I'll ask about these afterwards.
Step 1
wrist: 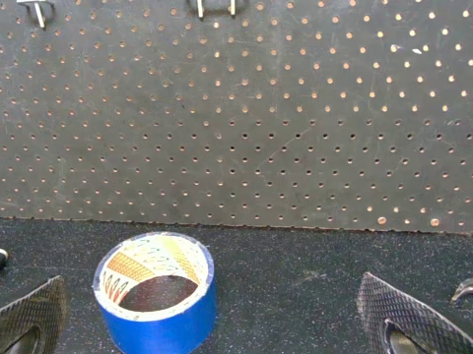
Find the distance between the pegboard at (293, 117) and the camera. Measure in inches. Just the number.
12.4
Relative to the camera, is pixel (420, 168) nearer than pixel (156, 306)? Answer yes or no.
No
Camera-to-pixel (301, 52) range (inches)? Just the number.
11.5
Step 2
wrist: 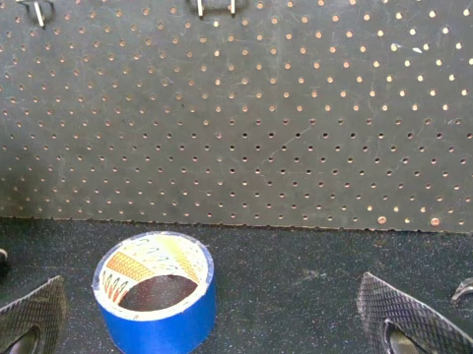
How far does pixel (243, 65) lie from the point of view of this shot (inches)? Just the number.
11.8
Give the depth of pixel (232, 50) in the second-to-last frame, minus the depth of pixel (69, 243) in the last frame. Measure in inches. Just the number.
-1.9
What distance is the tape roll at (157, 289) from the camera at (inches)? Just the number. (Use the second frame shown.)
11.3
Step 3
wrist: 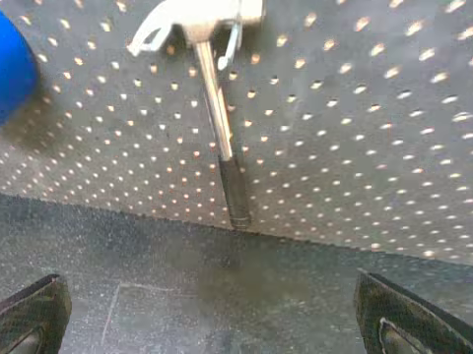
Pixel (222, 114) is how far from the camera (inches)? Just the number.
8.7
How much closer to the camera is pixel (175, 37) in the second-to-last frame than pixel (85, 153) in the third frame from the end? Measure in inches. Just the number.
2.1
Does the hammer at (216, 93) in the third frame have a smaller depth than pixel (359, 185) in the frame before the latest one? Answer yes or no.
Yes
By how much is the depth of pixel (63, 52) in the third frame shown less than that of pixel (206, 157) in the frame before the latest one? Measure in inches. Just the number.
5.3
